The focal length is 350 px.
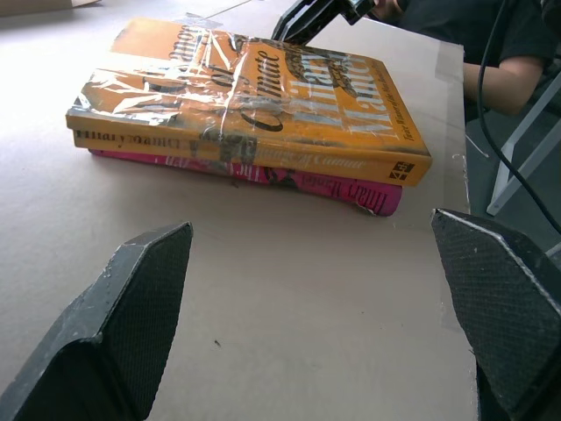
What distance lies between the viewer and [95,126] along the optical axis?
19.8 centimetres

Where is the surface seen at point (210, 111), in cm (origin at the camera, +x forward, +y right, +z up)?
(21.9, -4.4, 6.4)

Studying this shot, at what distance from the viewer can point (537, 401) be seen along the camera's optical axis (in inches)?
2.43

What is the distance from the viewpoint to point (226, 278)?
176mm

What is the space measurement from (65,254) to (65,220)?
0.023m

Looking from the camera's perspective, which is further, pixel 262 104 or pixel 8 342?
pixel 262 104

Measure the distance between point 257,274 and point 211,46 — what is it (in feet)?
0.696

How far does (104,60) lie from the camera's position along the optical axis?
24.4 cm

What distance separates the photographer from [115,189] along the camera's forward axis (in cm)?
20.4

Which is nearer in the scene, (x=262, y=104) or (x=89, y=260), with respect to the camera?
(x=89, y=260)

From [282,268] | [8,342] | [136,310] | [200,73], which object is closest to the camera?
[136,310]

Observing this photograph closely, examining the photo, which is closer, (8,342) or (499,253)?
(499,253)

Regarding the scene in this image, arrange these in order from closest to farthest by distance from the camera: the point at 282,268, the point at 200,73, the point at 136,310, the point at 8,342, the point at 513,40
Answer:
1. the point at 136,310
2. the point at 8,342
3. the point at 282,268
4. the point at 200,73
5. the point at 513,40

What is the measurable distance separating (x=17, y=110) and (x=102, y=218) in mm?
126

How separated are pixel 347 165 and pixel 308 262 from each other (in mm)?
68

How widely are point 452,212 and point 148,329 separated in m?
0.082

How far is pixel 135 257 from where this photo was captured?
0.070m

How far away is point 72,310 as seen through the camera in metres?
0.061

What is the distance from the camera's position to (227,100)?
9.16 inches

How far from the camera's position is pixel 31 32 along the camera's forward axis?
332mm

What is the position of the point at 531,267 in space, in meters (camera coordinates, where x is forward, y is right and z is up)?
(0.065, 0.048, -0.011)

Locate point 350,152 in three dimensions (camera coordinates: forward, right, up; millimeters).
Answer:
(215, 43, 37)
